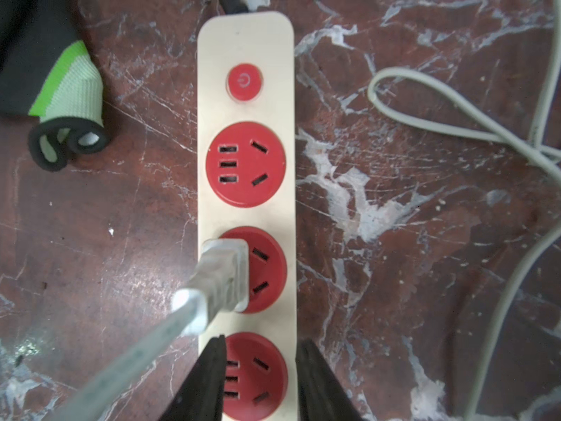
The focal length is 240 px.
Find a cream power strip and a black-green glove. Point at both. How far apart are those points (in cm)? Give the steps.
Cream power strip: at (245, 43), depth ~ 11.0 cm
Black-green glove: at (40, 72), depth ~ 13.9 cm
Gap in the image plane ~ 12.2 cm
Depth gap = 13.9 - 11.0 = 2.9 cm
Straight-line distance = sqrt(gap in the image plane**2 + depth gap**2) = sqrt(12.2**2 + 2.9**2) = 12.5 cm
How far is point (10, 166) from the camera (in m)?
0.15
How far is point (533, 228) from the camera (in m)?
0.12
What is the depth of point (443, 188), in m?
0.13
